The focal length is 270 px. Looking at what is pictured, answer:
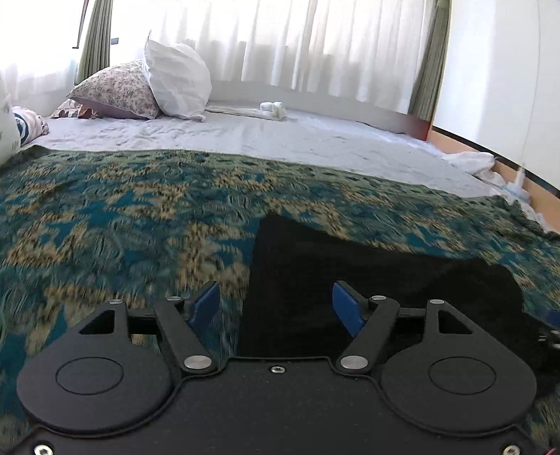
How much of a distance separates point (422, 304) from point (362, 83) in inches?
66.59

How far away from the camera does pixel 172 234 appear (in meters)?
0.285

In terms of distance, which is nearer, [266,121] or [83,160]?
[83,160]

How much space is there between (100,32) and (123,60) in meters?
0.267

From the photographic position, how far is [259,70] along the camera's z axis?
4.633 ft

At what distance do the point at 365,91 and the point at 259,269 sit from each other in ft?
5.556

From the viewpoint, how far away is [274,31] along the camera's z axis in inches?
50.58

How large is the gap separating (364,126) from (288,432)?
1660 millimetres

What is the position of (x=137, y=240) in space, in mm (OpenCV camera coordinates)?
(-156, 15, 264)

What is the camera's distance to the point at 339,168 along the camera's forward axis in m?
0.612

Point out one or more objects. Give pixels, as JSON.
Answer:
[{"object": "black pants", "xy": [350, 281]}]

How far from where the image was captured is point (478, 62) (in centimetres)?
96.1

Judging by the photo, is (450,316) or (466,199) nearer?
(450,316)

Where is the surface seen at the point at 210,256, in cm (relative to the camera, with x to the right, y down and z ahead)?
(-7.1, 3.0, 26.6)

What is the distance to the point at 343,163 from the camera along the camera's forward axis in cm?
66.5

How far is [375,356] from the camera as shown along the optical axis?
62 mm

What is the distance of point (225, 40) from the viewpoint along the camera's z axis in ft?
4.258

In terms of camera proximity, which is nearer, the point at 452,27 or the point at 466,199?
the point at 466,199
